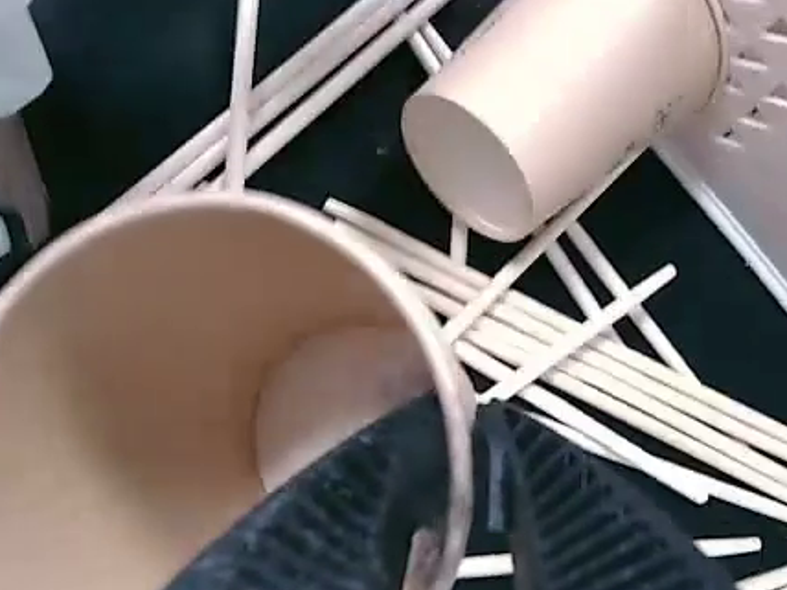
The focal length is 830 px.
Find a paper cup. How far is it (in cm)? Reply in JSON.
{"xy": [600, 52], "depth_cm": 23.4}
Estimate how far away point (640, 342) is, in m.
0.290
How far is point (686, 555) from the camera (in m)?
0.099
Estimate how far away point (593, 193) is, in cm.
29.0
